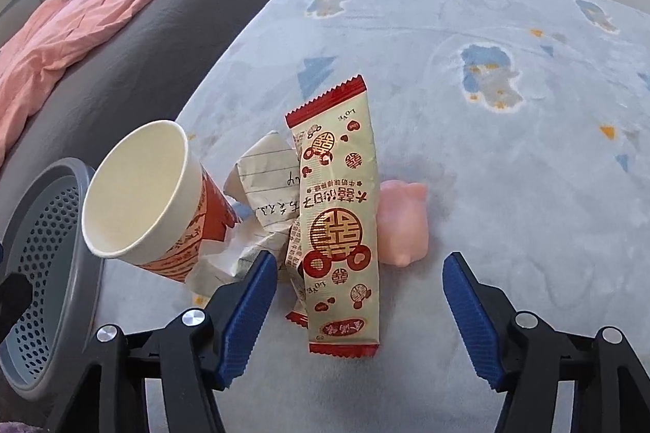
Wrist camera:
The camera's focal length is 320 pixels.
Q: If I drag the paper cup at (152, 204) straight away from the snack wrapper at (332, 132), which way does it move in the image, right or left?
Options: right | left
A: left
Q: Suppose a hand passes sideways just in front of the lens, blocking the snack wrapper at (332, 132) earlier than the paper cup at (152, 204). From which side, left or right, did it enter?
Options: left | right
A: right
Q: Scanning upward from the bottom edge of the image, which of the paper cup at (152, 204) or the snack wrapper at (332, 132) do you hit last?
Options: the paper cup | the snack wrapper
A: the snack wrapper
